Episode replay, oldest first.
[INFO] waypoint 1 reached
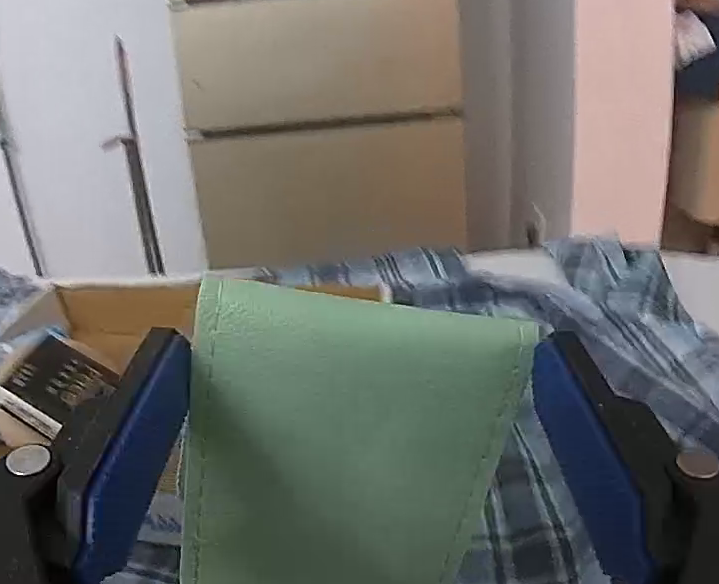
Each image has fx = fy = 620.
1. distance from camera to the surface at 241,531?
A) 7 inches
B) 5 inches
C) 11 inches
B)
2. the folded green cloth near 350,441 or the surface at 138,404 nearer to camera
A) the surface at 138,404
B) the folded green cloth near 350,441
A)
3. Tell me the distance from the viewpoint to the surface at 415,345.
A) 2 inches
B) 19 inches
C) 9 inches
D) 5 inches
D)
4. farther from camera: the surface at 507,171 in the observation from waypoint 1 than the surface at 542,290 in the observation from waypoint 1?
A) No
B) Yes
B)
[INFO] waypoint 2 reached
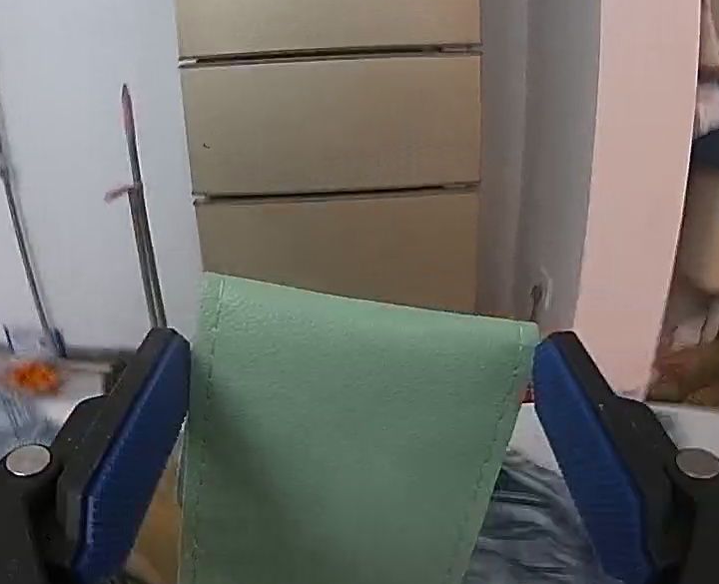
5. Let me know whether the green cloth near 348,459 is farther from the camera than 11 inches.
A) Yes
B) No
B)
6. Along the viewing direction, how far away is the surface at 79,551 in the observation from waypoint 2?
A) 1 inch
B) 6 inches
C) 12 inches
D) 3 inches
D)
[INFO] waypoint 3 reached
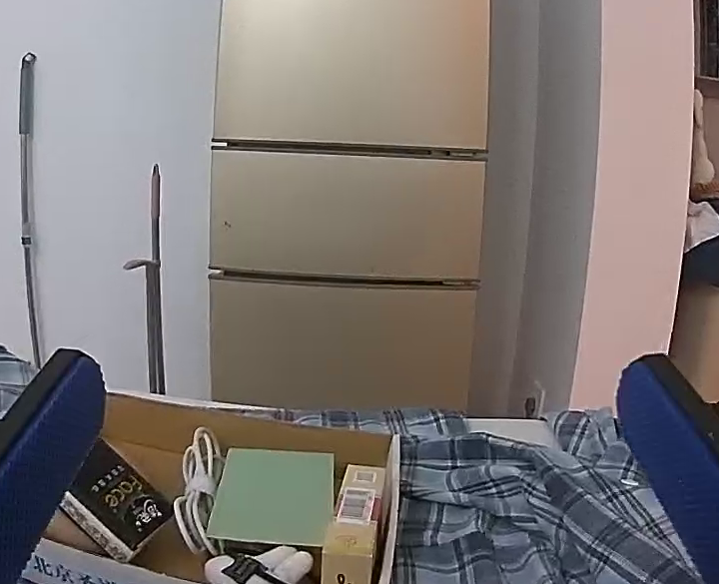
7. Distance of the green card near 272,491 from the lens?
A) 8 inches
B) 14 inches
B)
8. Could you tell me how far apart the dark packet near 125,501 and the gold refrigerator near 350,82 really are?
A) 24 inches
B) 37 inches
B)
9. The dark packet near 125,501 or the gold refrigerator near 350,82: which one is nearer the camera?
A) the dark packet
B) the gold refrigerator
A)
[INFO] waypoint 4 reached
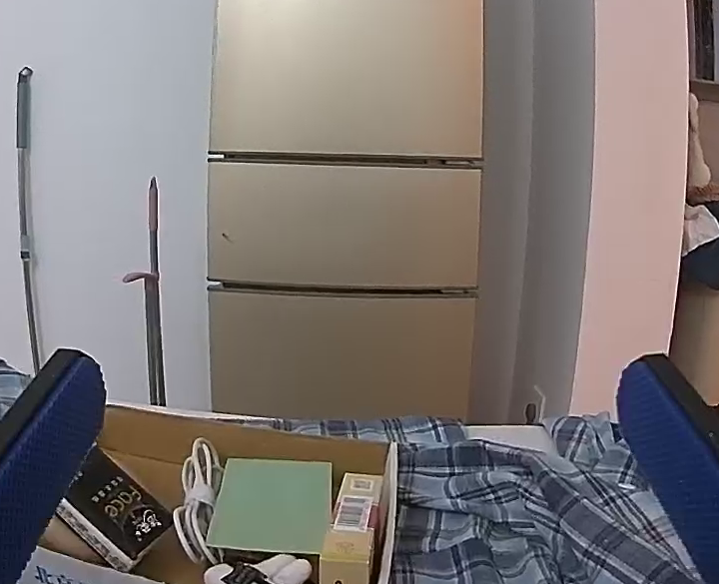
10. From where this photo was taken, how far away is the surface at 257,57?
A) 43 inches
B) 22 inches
A)
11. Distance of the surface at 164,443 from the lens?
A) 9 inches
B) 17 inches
B)
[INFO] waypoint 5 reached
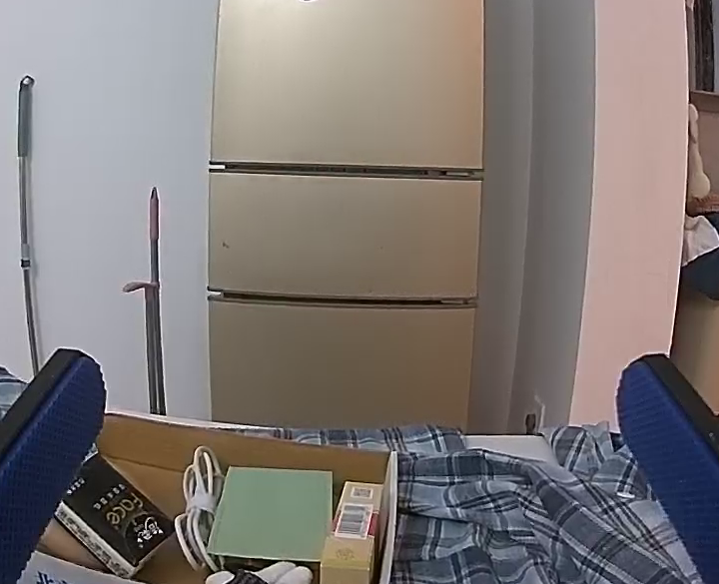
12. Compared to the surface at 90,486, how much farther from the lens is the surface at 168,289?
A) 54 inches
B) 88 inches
A)
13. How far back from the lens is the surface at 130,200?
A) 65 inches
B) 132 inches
A)
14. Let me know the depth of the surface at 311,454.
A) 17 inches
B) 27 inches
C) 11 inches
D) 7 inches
A)
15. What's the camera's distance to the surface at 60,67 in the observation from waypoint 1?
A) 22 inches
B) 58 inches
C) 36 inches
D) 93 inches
B)
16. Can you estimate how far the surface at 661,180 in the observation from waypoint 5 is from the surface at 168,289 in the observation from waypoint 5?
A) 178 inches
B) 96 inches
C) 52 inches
C)
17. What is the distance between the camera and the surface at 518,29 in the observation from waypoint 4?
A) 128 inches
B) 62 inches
B)
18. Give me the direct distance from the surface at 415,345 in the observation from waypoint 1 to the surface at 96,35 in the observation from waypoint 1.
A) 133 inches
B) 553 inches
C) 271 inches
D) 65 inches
D)
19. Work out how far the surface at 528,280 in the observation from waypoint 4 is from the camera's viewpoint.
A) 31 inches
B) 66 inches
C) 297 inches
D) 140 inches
B)
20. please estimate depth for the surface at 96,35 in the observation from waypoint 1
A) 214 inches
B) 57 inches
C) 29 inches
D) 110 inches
B)
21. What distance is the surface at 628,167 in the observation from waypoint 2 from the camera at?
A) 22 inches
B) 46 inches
B)
